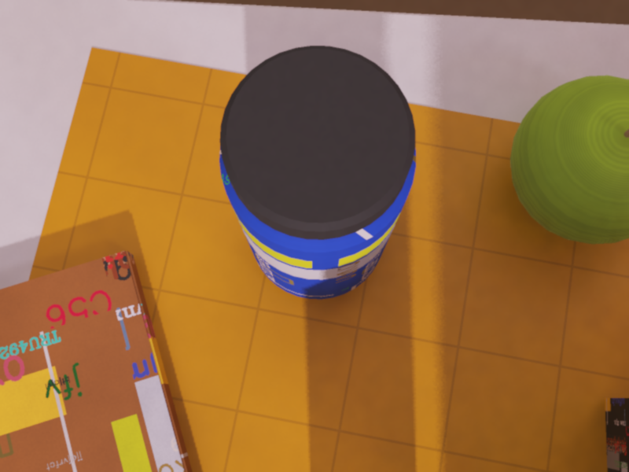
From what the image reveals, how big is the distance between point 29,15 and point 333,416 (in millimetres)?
240

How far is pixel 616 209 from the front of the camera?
290mm

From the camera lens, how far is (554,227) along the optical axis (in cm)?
31.1

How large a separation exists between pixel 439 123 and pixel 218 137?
10.4 cm

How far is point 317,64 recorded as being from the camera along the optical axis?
216mm

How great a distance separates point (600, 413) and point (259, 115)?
0.211 meters

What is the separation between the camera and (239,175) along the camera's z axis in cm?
20.9

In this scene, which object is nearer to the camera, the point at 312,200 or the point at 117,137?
the point at 312,200

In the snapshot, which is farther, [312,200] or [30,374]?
[30,374]

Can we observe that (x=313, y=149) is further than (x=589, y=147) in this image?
No

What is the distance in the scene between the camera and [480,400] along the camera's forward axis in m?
0.329

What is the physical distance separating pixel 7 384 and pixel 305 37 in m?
0.207

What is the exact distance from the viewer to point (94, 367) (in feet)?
1.051

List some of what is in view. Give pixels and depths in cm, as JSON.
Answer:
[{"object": "jar", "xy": [318, 166], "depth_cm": 21.0}]

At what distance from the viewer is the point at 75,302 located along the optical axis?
1.070ft

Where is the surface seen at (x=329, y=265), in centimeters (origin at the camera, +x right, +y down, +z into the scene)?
(0.5, 1.0, 24.9)

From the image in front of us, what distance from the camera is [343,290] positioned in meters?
0.321

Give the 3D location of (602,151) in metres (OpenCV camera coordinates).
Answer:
(0.109, -0.032, 0.286)
